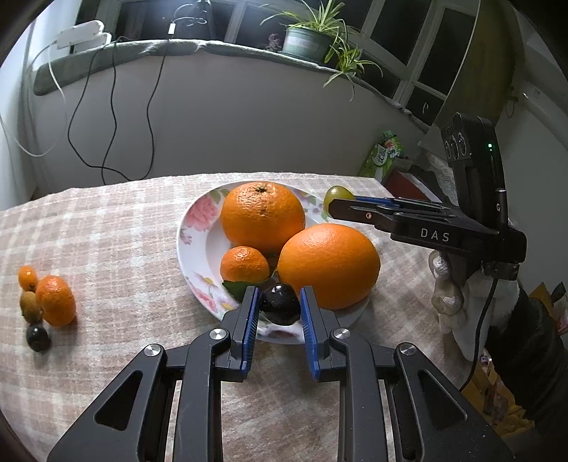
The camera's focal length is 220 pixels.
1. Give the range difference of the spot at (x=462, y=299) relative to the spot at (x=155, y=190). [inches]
Roughly -3.8in
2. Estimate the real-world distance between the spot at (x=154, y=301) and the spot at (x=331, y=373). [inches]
Roughly 5.7in
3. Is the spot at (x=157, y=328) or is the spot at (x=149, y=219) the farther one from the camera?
The spot at (x=149, y=219)
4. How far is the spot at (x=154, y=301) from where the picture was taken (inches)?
Roughly 5.8in
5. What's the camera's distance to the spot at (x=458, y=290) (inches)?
Roughly 5.5in
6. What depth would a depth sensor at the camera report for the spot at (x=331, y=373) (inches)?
Roughly 2.6in
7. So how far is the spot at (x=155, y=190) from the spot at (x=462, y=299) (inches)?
Roughly 13.6in
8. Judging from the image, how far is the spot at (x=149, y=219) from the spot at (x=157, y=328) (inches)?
Roughly 4.7in
